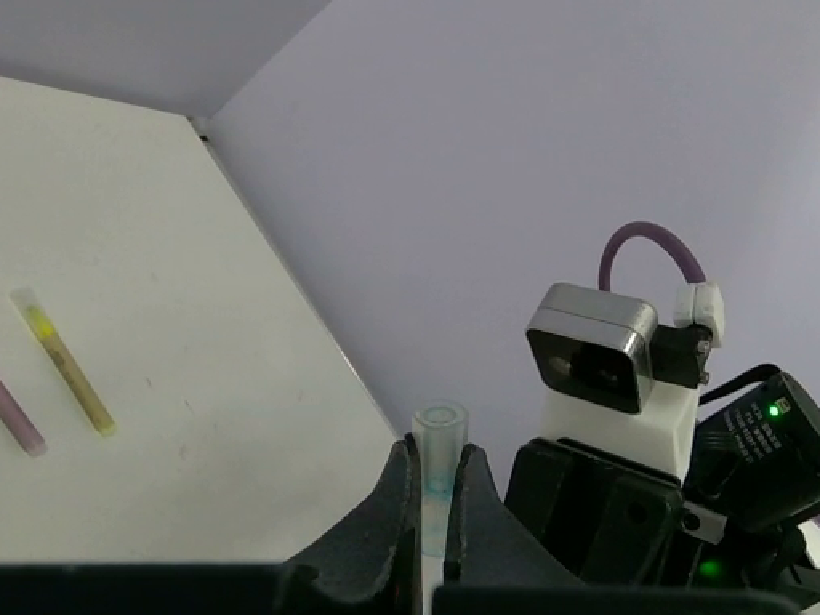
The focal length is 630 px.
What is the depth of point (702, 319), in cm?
21.6
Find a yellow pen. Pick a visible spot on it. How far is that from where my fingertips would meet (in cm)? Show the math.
Where the fingertips would meet: pixel (448, 458), depth ≈ 14.9 cm
Yellow pen: pixel (24, 300), depth ≈ 44.6 cm
Ahead = object depth − fingertip depth = 44.6 − 14.9 = 29.7 cm
Right of the fingertips ≈ -31.7 cm
Down from the fingertips ≈ -7.8 cm
Total distance = √(ahead² + right² + down²) = √(29.7² + (-31.7)² + (-7.8)²) = 44.1 cm
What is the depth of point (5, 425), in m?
0.392
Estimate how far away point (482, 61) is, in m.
0.712
